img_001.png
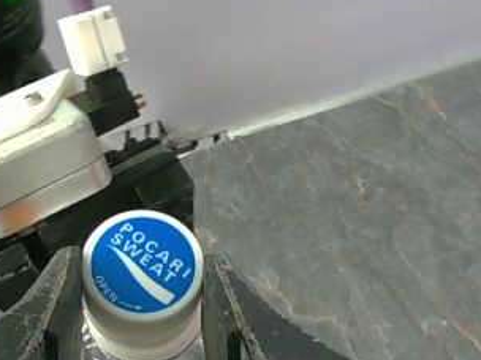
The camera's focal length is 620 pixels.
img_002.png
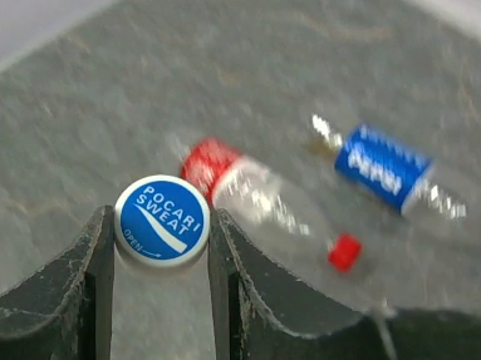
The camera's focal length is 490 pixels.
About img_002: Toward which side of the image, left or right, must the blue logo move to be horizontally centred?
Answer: Left
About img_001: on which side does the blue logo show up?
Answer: Left
